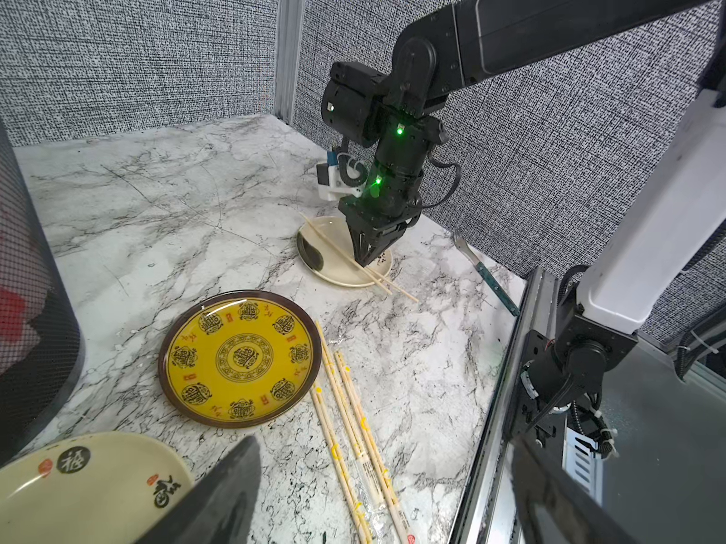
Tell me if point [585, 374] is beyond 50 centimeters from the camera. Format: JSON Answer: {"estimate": false}
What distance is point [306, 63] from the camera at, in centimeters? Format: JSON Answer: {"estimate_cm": 72.2}
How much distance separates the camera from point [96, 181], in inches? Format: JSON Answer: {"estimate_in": 17.0}
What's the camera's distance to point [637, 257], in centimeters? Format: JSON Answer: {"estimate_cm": 25.3}
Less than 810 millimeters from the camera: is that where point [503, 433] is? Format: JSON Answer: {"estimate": true}
